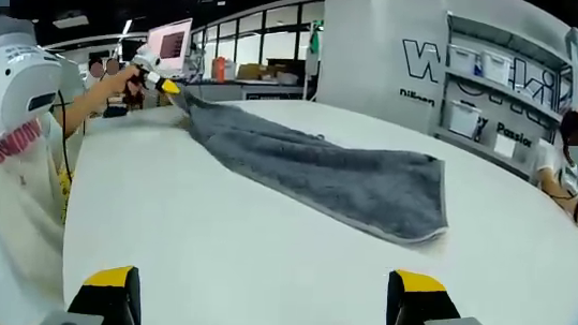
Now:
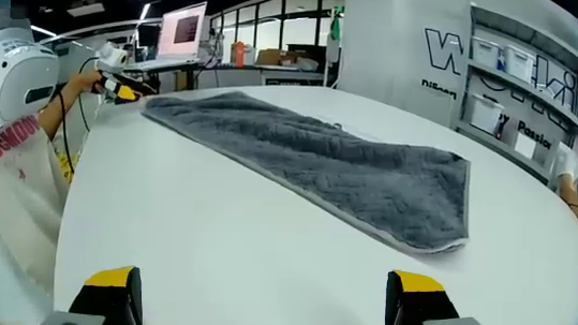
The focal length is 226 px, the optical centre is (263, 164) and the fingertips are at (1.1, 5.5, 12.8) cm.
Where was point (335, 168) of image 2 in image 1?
[320, 174]
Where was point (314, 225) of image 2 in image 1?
[308, 223]
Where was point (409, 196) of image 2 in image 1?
[390, 195]
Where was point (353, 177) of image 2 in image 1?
[338, 181]
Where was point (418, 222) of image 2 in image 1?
[402, 216]
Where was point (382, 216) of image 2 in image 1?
[369, 213]
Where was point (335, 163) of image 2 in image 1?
[319, 169]
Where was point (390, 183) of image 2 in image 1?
[373, 185]
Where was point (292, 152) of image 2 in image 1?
[280, 161]
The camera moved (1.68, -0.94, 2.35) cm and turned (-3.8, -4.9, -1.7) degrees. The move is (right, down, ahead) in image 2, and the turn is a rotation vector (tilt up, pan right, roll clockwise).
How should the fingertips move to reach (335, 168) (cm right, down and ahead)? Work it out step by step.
Match in image 1: (320, 174)
Lens distortion: small
Without the rotation = (320, 174) rotated by (3.8, 4.9, 1.7) degrees = (341, 161)
Parallax in y = 161 - 168 = -7 px, too small to triangulate
Estimated depth ≈ 29.3 cm
Right of the camera ≈ 9.6 cm
Down from the camera ≈ 0.6 cm
From the fingertips = (right, down, depth) - fingertips = (9.6, 0.6, 29.3) - (1.1, 5.5, 12.8) = (8.5, -4.9, 16.5) cm
Between the fingers? no
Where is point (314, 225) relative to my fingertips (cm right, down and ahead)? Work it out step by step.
Match in image 1: (308, 223)
Lens distortion: small
Without the rotation = (308, 223) rotated by (3.8, 4.9, 1.7) degrees = (326, 210)
Parallax in y = 210 - 225 = -15 px
Pixels from centre = 210 - 164 = 46 px
Depth = (focal length * move down - pixels from centre * move ahead) / parallax = (226 * (-0.94) - 46 * 2.35) / (-15) = (-212.44 - 108.1) / (-15) = -320.54 / (-15) = 21.4 cm
Right of the camera ≈ 5.0 cm
Down from the camera ≈ 6.0 cm
From the fingertips = (right, down, depth) - fingertips = (5.0, 6.0, 21.4) - (1.1, 5.5, 12.8) = (3.9, 0.5, 8.6) cm
Between the fingers? no
